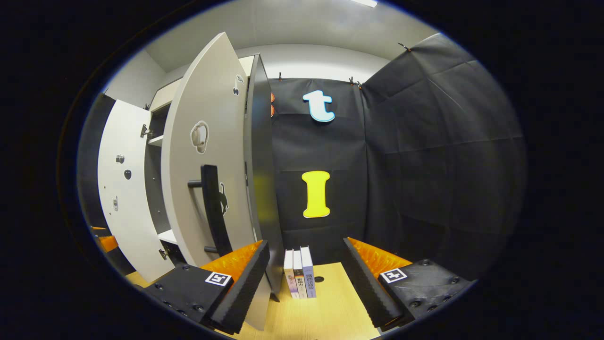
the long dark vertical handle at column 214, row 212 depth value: 14 cm
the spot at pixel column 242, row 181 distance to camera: 33 cm
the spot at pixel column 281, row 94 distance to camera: 83 cm
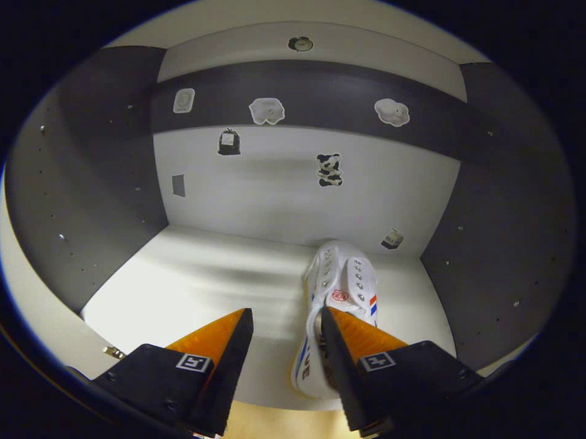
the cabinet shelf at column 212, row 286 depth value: 22 cm
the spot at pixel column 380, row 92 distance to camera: 18 cm
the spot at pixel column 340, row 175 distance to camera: 25 cm
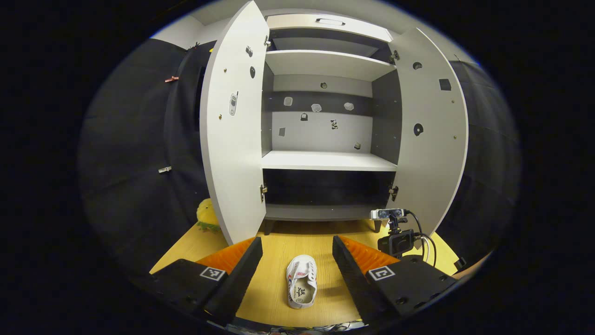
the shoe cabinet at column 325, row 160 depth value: 49 cm
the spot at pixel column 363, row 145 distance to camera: 68 cm
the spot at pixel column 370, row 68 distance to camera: 41 cm
